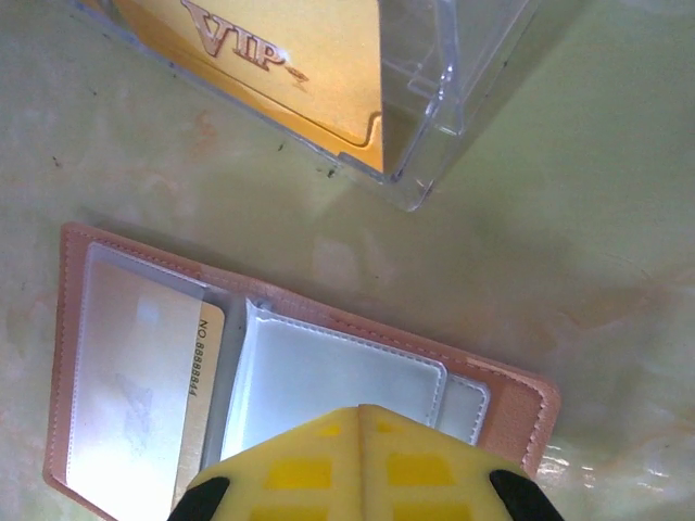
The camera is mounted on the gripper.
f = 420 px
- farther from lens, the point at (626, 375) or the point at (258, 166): the point at (258, 166)
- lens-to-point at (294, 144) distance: 11.7 centimetres
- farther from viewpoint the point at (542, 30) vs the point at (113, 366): the point at (113, 366)
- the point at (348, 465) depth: 6.6 centimetres
